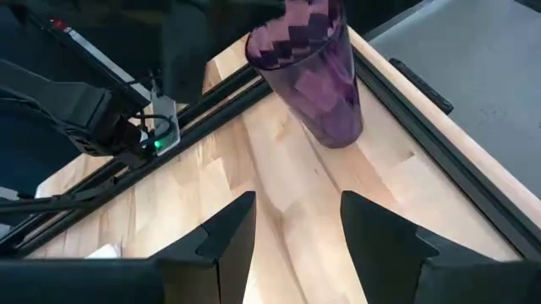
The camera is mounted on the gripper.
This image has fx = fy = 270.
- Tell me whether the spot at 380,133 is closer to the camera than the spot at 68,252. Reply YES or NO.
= YES
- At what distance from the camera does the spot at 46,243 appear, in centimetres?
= 53.5
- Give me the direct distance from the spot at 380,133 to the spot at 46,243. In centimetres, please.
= 64.2
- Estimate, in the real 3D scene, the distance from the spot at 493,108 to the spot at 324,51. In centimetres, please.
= 114.7
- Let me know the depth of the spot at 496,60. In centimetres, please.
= 111.3
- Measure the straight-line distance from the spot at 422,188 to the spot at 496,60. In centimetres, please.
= 121.4
